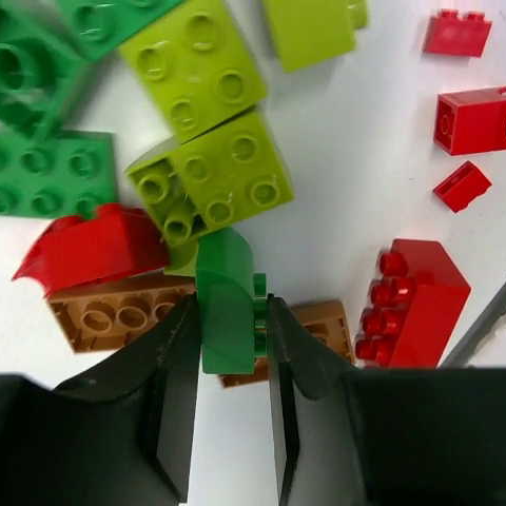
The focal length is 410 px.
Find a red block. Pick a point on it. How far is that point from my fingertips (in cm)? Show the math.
Where the fingertips would meet: at (234, 304), depth ≈ 14.9 cm
Red block: at (419, 299), depth ≈ 14.4 cm
Forward = object depth − fingertip depth = 14.4 − 14.9 = -0.5 cm
Right of the fingertips ≈ 6.5 cm
Down from the fingertips ≈ -0.2 cm
Total distance = √(forward² + right² + down²) = √((-0.5)² + 6.5² + (-0.2)²) = 6.5 cm
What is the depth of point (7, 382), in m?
0.035
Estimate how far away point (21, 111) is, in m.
0.125
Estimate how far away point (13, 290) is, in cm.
18.3
